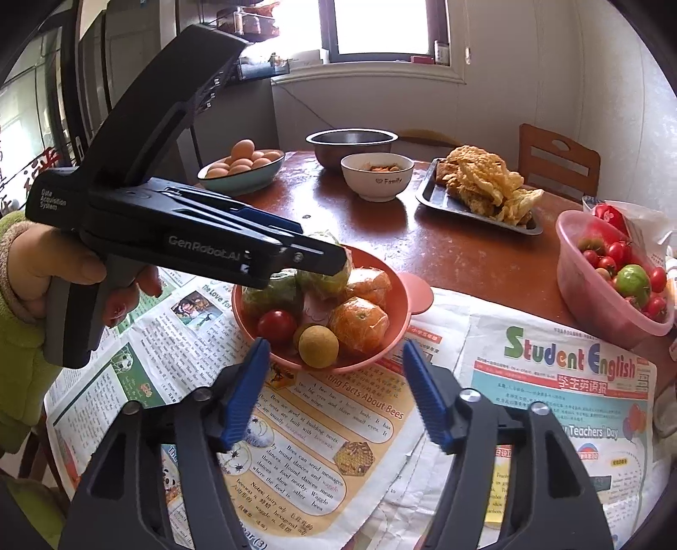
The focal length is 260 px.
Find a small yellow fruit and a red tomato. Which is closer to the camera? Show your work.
Small yellow fruit: at (318, 346), depth ≈ 15.6 cm
Red tomato: at (277, 326), depth ≈ 18.2 cm
Compare the depths: 15.6 < 18.2
Closer: small yellow fruit
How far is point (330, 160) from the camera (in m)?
0.465
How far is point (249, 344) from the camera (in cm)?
20.6
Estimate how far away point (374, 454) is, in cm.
13.6
